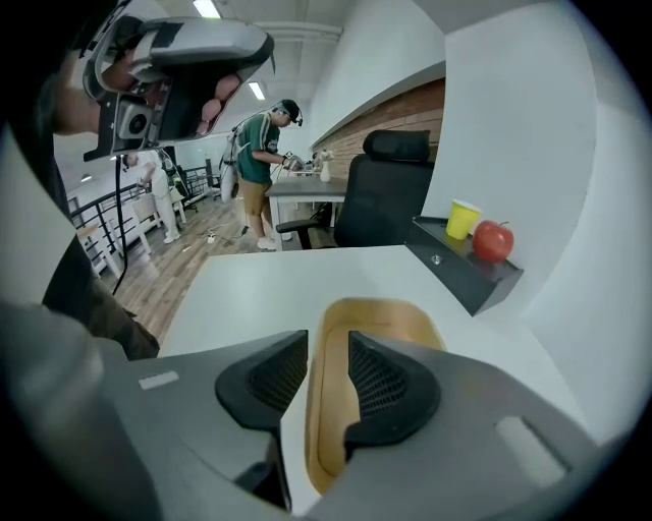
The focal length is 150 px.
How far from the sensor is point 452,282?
240mm

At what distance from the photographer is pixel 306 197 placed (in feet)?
3.23

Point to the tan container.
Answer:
(383, 315)

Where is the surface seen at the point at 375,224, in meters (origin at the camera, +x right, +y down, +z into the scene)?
(0.234, -0.170, 0.743)

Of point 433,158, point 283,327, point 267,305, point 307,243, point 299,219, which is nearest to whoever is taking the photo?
point 283,327

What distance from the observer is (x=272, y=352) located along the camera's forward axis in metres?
0.07

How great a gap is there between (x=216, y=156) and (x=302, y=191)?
4.87m

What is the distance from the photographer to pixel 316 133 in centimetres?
289.2

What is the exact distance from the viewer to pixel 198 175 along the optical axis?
342.8 centimetres

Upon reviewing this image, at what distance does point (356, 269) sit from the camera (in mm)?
289

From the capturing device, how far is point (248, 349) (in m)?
0.06

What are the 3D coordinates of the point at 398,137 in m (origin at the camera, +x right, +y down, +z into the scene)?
(0.325, -0.561, 0.568)

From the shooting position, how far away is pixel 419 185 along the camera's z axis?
1.803ft

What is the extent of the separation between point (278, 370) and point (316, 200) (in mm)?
1054

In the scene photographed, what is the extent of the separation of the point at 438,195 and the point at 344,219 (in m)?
0.55

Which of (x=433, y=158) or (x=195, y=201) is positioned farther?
(x=195, y=201)

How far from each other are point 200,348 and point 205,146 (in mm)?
5918

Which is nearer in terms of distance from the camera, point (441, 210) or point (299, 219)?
point (441, 210)
